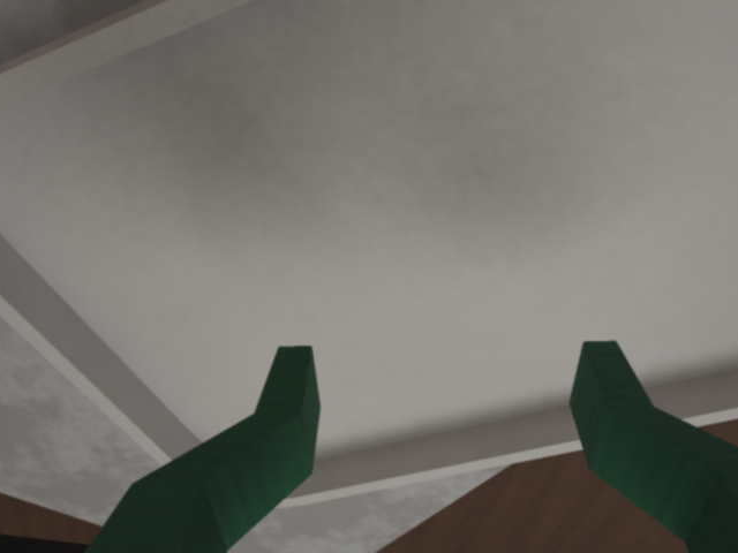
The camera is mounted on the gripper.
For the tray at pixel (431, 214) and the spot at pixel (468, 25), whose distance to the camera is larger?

the tray at pixel (431, 214)

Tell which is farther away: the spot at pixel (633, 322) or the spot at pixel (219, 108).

the spot at pixel (633, 322)

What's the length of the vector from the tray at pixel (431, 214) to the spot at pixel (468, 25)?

2.0 inches

